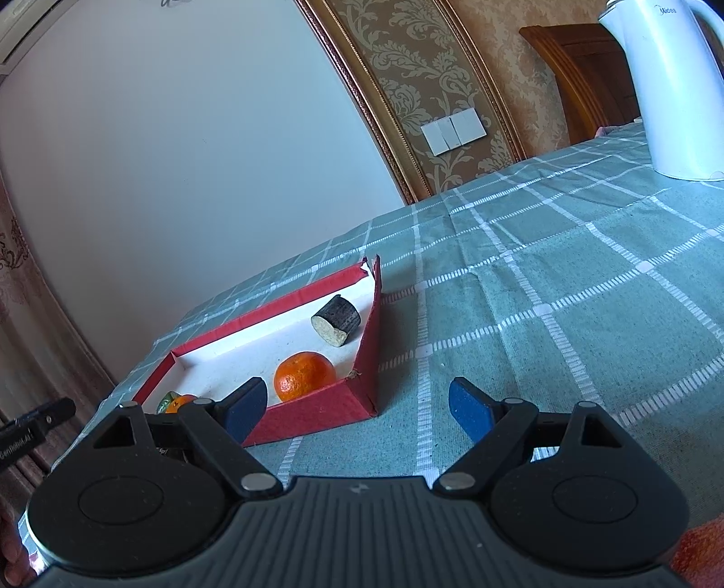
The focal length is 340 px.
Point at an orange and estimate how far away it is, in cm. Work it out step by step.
Pixel: (305, 372)
Edge pixels: (273, 385), (329, 361)
Span in the image = sqrt((329 - 273)**2 + (385 - 361)**2) = 61 px
Actual span ~ 4.4 cm
Distance = focal length * actual span / span in the image = 340 * 4.4 / 61 = 24.5 cm
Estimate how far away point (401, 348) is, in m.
0.253
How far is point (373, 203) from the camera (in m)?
0.918
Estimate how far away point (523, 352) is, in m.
0.185
